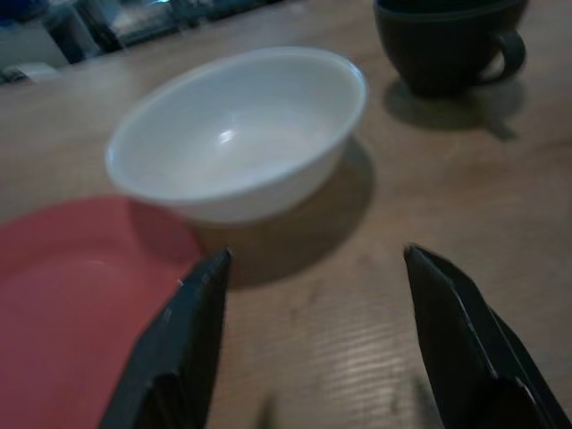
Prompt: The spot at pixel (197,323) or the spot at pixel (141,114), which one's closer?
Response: spot at pixel (197,323)

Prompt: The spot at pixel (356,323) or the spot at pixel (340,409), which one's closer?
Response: spot at pixel (340,409)

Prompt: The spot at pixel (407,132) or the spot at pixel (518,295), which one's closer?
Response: spot at pixel (518,295)

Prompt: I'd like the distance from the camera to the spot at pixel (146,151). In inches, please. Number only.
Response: 10

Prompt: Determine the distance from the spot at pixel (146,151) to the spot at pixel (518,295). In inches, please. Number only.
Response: 9

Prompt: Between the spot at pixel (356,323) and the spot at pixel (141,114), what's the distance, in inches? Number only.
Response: 8

